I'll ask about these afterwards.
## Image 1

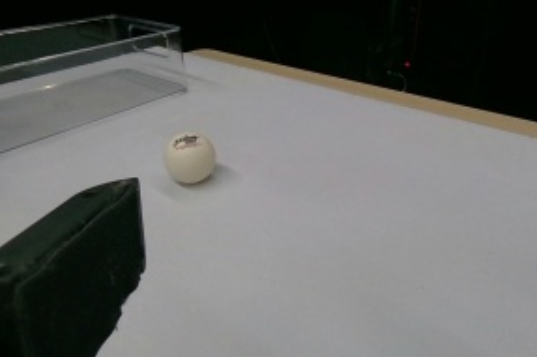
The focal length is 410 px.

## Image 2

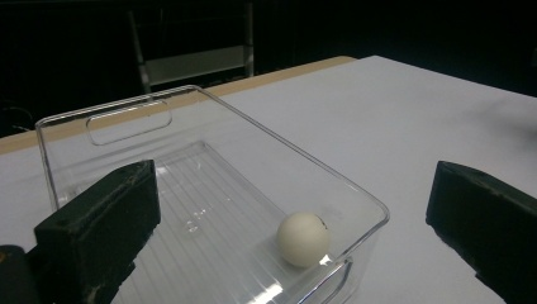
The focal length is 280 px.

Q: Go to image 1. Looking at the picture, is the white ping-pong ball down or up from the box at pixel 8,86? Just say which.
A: down
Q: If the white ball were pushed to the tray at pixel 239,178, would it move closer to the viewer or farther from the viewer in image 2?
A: farther
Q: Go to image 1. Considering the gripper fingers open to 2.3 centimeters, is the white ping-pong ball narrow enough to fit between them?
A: no
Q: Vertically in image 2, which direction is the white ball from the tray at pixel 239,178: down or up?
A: down
